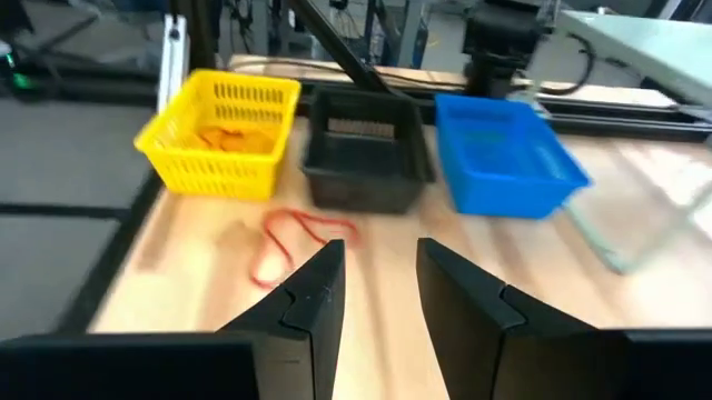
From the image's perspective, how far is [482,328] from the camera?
6.7cm

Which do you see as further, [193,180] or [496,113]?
[496,113]

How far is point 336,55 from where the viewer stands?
0.403 meters

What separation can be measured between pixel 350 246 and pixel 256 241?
0.077 m

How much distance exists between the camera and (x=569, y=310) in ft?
0.900

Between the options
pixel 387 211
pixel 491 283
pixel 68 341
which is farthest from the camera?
pixel 387 211

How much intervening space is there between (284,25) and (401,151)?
7.755ft

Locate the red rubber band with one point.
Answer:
(290,239)

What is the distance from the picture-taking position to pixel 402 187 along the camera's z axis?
0.995ft

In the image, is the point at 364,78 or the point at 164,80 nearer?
the point at 164,80

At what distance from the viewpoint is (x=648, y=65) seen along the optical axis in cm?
27.5

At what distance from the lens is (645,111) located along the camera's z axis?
0.534 metres

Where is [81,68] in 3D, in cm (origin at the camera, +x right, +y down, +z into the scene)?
(-33.6, -15.9, 44.3)

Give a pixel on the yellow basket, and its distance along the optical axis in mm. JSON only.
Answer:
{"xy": [226, 130], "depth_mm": 391}

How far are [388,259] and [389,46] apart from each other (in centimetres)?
187.3

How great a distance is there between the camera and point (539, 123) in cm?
38.7

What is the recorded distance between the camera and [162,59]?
0.360 m

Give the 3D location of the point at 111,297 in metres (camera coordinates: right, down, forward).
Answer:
(-0.163, 0.067, 0.241)

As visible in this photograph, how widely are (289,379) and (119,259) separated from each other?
0.275 meters
